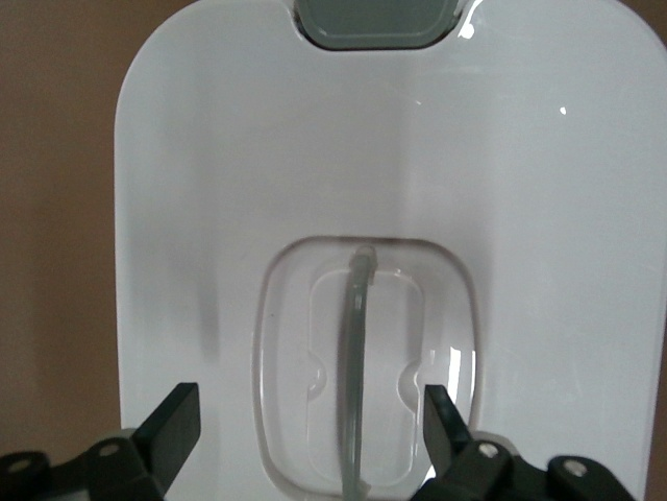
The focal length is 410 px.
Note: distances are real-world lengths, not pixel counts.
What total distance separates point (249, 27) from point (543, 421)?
19.5 cm

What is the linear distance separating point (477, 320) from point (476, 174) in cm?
5.7

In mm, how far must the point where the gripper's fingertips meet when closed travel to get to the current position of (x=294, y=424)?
25

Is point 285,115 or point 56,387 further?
point 56,387

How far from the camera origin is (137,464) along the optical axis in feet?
0.324

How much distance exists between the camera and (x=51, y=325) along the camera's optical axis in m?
0.345

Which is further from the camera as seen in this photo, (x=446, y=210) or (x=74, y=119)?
(x=74, y=119)

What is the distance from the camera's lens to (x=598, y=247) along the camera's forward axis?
0.151 m

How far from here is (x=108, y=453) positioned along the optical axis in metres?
0.104

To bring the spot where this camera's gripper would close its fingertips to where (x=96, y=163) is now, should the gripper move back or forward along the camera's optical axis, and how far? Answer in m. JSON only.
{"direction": "forward", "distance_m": 0.164}

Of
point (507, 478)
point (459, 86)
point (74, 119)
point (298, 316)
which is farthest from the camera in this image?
point (74, 119)

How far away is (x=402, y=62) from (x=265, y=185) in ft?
0.234

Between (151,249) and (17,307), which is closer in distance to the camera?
(151,249)

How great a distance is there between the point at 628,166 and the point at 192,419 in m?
0.184

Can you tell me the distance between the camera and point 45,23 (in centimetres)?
32.4

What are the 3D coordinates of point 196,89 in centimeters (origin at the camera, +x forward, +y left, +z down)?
(16.3, 5.7, -6.7)

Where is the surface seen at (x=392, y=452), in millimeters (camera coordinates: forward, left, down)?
(176, -24, 86)

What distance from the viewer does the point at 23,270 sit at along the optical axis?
346 mm

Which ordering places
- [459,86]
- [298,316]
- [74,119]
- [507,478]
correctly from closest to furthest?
[507,478] < [459,86] < [298,316] < [74,119]

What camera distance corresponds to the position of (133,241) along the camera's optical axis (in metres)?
0.176

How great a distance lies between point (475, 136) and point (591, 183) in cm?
4.6

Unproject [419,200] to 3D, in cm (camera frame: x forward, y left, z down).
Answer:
(15.8, -3.2, -2.1)

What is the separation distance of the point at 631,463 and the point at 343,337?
0.406ft

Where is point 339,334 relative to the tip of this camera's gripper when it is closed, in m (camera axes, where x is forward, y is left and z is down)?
(0.009, -0.011, -0.028)

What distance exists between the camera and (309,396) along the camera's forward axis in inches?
7.06

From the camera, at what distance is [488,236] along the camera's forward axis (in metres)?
0.156

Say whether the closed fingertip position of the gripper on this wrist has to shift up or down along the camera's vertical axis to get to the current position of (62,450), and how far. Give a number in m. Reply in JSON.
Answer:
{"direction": "down", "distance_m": 0.108}
